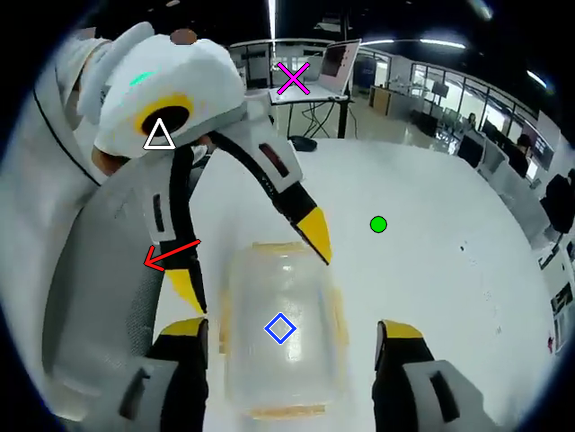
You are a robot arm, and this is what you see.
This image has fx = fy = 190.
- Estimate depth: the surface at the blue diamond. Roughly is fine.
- Around 218 mm
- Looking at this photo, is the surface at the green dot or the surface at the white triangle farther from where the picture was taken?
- The surface at the green dot
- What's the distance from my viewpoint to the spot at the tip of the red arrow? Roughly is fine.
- Around 268 mm
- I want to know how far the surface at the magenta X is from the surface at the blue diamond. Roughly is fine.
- Around 5579 mm
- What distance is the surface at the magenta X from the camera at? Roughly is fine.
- Around 3896 mm
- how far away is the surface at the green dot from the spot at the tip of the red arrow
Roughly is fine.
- Around 434 mm
